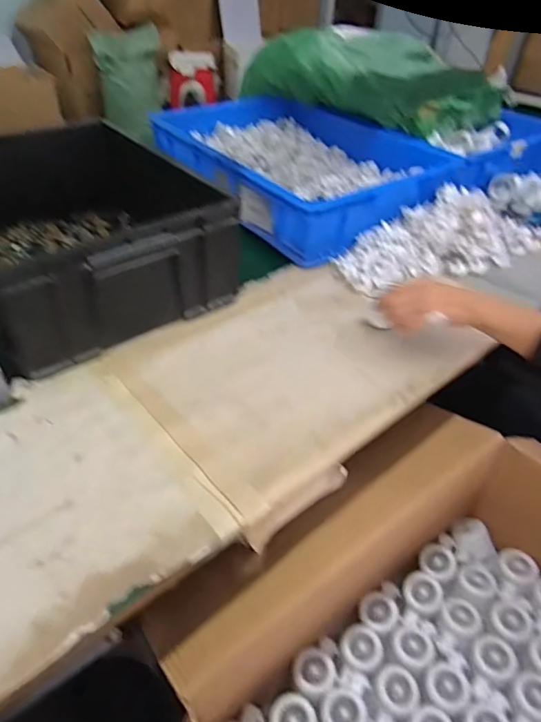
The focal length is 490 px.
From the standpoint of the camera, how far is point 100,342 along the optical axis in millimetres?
667

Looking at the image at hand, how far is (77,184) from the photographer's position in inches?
37.58

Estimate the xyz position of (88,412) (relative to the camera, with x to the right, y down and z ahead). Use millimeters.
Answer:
(-220, 62, 597)

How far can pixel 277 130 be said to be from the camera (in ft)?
4.186

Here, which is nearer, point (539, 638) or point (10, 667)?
point (10, 667)

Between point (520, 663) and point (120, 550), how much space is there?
59.9 cm

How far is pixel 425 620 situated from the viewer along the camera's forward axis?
73.9cm

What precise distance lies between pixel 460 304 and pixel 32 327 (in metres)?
0.562

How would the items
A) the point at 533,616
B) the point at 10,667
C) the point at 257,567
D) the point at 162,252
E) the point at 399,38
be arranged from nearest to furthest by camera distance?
the point at 10,667 < the point at 257,567 < the point at 162,252 < the point at 533,616 < the point at 399,38

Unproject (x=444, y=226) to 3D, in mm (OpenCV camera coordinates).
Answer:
(326, -252, 926)

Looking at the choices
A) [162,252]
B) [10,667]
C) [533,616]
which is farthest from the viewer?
[533,616]

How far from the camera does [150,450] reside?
55.8cm

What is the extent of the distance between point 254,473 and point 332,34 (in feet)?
3.785

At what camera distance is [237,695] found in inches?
23.03

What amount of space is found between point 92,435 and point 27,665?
0.775 feet

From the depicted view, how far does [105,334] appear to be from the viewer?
66.1cm

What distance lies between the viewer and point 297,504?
559 mm

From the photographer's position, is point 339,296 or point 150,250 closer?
point 150,250

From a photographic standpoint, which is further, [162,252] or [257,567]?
[162,252]

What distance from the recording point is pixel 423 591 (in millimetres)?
742

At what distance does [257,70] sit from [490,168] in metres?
0.670

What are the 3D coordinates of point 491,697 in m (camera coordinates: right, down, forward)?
(0.296, 0.450, 0.659)

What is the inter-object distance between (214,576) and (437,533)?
42.4 cm
